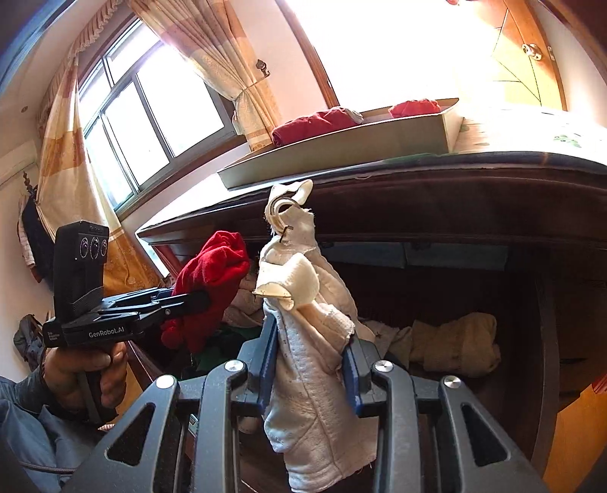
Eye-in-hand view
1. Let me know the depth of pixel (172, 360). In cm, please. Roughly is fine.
26 cm
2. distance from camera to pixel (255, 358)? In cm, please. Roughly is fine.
8 cm
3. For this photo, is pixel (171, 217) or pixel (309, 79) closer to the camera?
pixel (171, 217)
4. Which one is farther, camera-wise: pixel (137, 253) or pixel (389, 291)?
pixel (137, 253)
